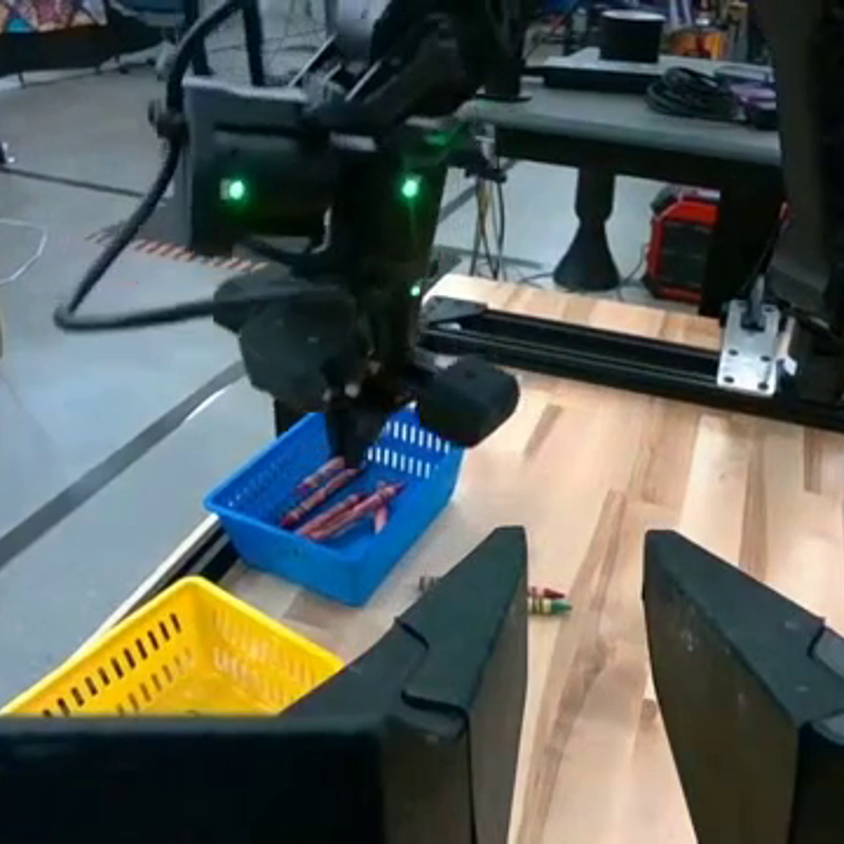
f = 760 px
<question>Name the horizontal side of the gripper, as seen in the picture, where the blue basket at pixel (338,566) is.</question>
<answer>left</answer>
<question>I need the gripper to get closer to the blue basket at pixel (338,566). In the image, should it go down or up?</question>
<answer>down</answer>
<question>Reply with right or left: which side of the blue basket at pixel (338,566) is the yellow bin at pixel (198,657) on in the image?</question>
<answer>left</answer>
